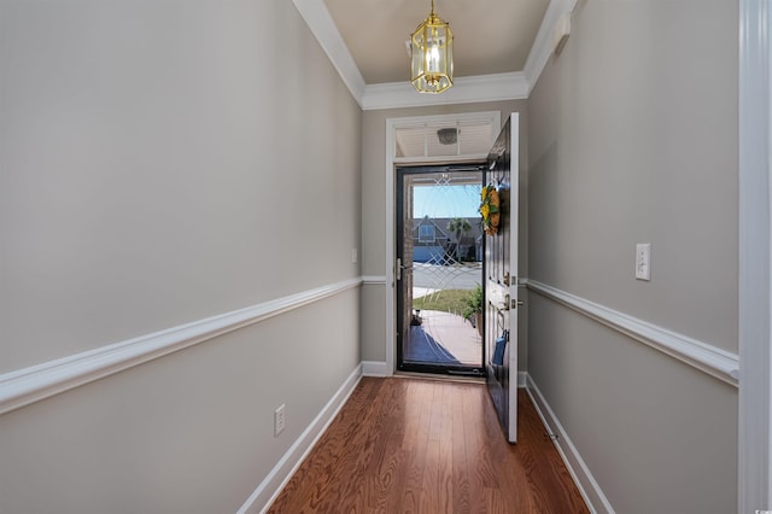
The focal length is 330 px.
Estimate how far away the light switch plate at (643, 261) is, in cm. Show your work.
Edges: (643, 243), (642, 280)
Real size ≈ 13.0 cm
Apparent size = √((643 − 642)² + (280 − 243)²) = 37 px
Distance = focal length × real size ÷ apparent size = 330 × 13.0 ÷ 37 = 115.9 cm
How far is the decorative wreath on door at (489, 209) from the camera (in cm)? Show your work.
Edges: (489, 184), (489, 235)
Real size ≈ 38.5 cm
Apparent size = 235 − 184 = 51 px
Distance = focal length × real size ÷ apparent size = 330 × 38.5 ÷ 51 = 249.1 cm
